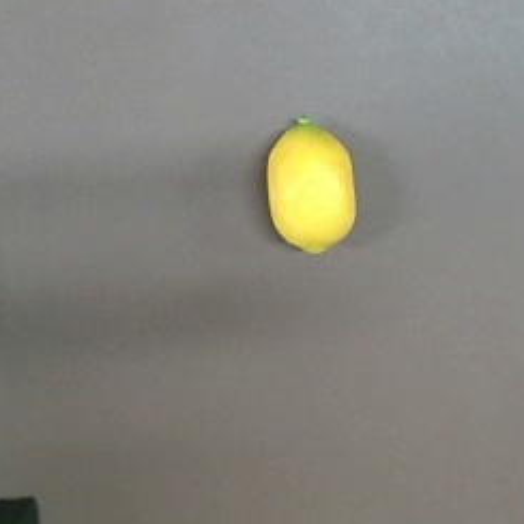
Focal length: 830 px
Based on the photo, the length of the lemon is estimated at 9.1 centimeters.
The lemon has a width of 5.6 centimeters.
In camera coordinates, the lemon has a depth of 54.4 centimeters.
